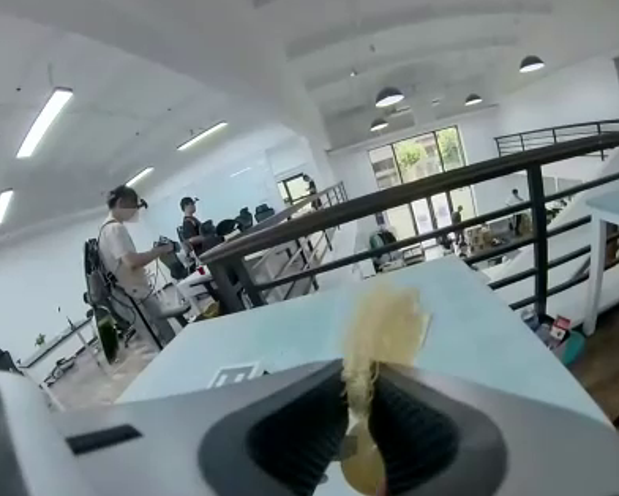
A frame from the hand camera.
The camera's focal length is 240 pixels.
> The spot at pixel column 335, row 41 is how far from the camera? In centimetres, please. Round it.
336
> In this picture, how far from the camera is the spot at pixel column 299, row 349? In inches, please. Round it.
23
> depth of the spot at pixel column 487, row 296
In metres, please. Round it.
0.45
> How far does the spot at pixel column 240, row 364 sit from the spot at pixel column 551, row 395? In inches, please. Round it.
27
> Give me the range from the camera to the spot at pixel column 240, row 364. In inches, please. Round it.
25
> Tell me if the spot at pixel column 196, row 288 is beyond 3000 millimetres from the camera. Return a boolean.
false
